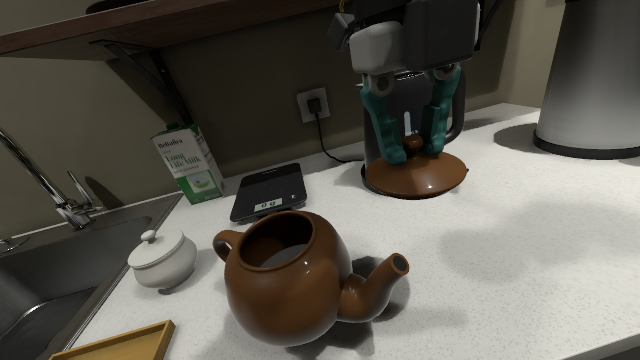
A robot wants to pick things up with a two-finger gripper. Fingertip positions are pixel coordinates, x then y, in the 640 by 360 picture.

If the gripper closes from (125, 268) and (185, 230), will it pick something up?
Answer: Yes

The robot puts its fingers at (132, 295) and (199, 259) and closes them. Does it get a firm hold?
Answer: No

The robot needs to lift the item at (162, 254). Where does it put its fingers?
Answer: [[125, 269], [188, 233]]

